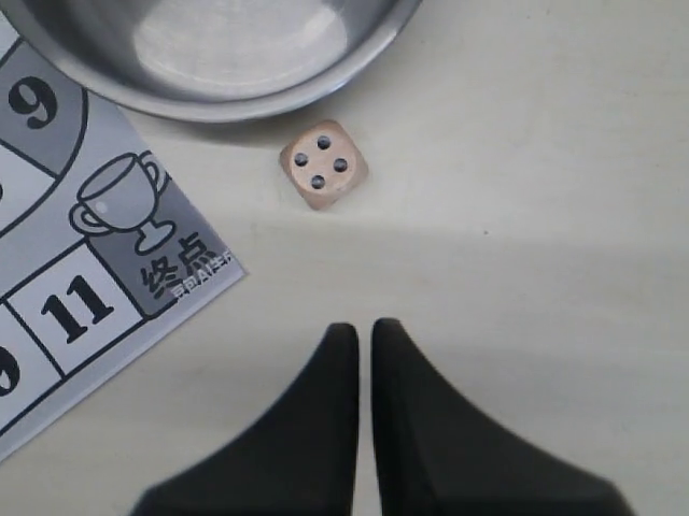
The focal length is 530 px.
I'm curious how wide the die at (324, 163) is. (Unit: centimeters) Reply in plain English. Side to side, the width of the die at (324, 163) is about 3.0 cm.
